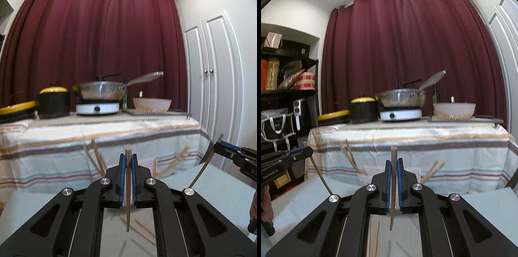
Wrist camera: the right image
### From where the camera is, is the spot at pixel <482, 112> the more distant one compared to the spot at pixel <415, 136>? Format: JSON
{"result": true}

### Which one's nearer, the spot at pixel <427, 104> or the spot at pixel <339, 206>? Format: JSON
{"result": "spot at pixel <339, 206>"}

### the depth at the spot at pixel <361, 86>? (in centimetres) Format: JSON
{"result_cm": 109.8}

